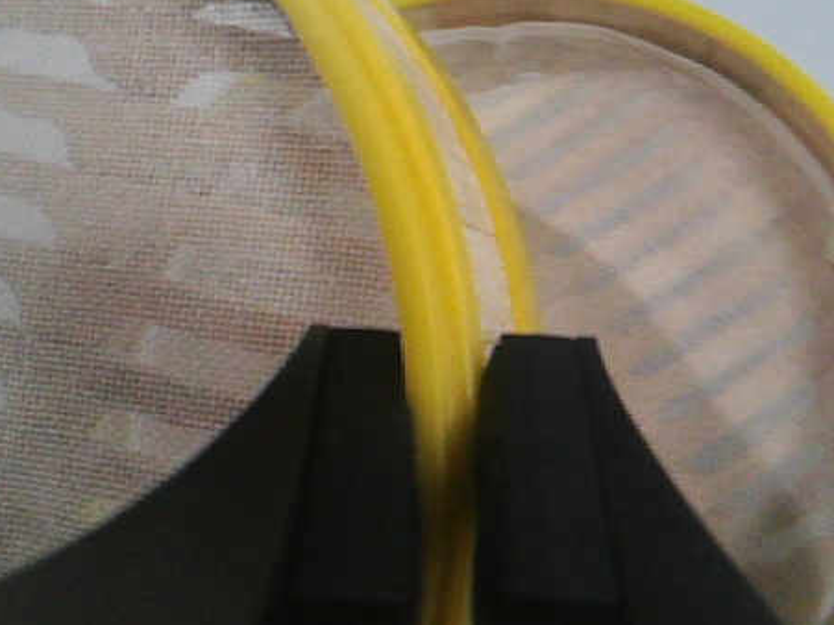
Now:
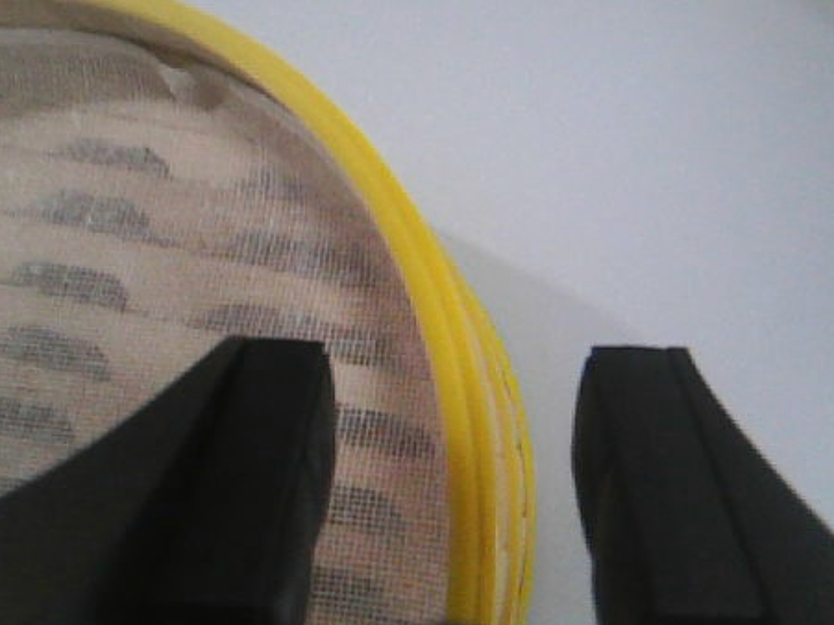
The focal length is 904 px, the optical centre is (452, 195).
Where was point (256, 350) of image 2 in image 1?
on the gripper
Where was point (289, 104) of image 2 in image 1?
moved
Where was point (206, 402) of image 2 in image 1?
on the gripper
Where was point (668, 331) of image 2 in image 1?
out of view
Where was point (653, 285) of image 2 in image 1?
out of view
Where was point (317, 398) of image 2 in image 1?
on the gripper
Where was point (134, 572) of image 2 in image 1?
on the gripper
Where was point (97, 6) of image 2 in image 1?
moved
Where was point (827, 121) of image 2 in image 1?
out of view
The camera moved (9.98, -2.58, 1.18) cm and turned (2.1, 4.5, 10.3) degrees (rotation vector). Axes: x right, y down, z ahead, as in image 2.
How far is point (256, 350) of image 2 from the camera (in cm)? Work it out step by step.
Same point in image 1: it moves with the camera, so can't triangulate
Depth ≈ 11.0 cm
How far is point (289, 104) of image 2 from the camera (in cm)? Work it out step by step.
Same point in image 1: it moved, so can't triangulate
Depth ≈ 19.1 cm
